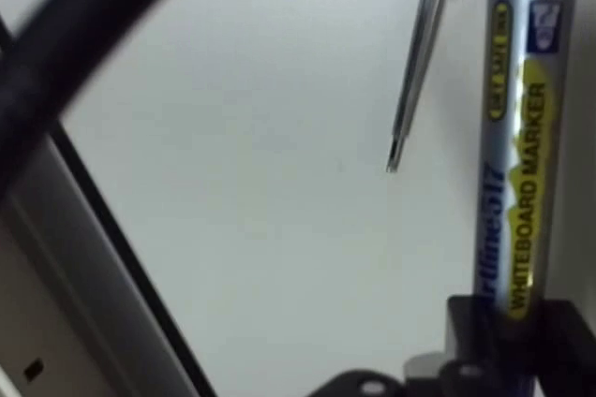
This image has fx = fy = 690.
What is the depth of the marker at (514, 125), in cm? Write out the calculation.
Real size ≈ 1.7 cm
Endpoints: (481, 123), (560, 130)
Size in the image = √((560 − 481)² + (130 − 123)²) = 79 px
Distance from the camera = focal length × real size ÷ size in the image = 690 × 1.7 ÷ 79 = 14.8 cm
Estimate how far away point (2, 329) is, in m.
0.39
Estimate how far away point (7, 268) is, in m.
0.40
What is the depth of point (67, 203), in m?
0.41
